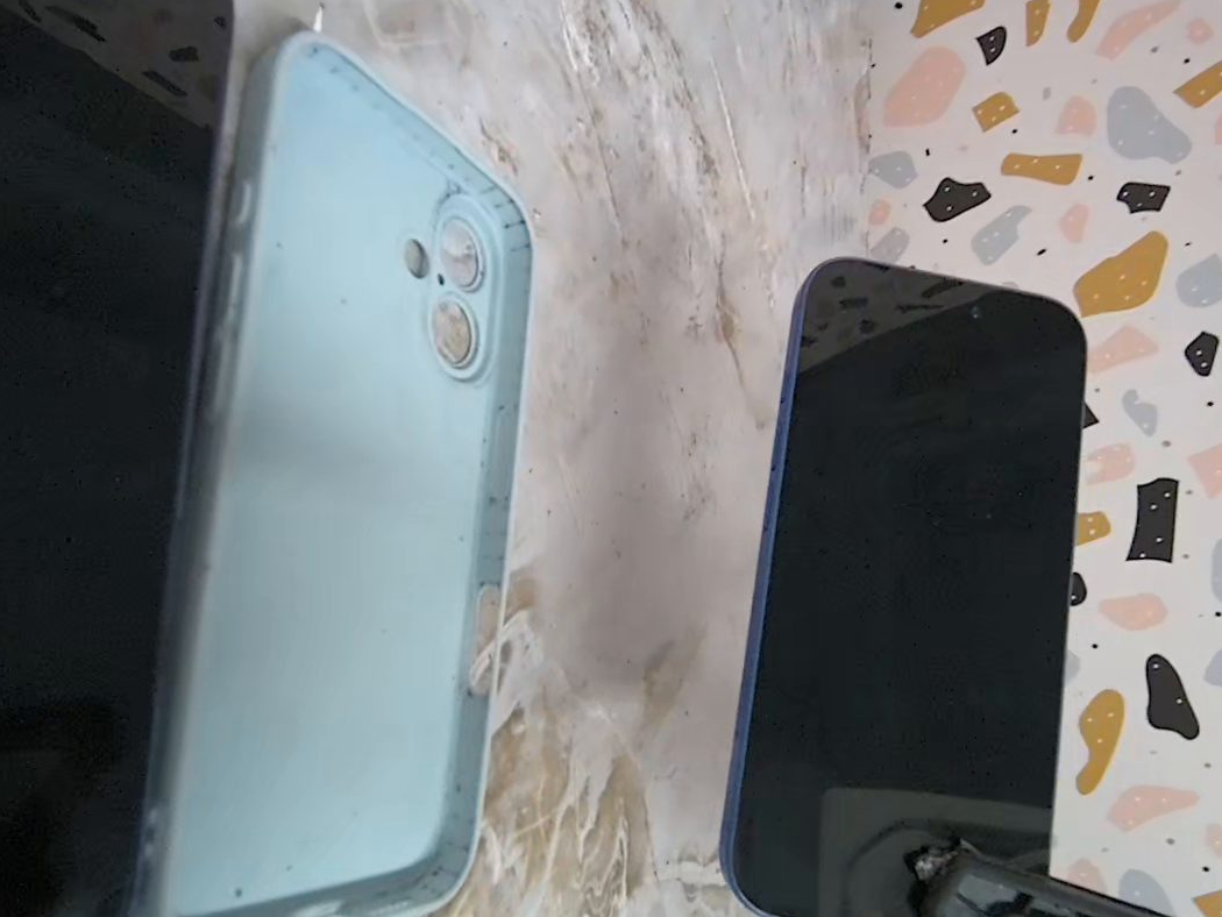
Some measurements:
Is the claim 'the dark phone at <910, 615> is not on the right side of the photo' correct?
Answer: no
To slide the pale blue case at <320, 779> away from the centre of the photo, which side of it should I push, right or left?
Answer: right
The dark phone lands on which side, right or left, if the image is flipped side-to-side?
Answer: left
